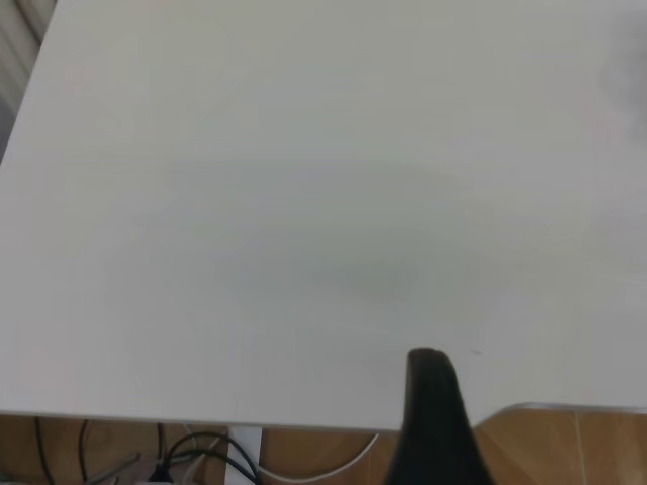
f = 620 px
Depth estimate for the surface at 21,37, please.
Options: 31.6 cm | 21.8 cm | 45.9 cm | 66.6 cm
66.6 cm
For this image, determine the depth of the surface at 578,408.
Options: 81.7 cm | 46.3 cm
46.3 cm
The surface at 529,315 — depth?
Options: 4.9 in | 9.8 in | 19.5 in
19.5 in
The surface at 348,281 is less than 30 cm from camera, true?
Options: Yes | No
No
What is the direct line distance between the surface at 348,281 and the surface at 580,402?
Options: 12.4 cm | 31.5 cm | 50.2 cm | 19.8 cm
19.8 cm
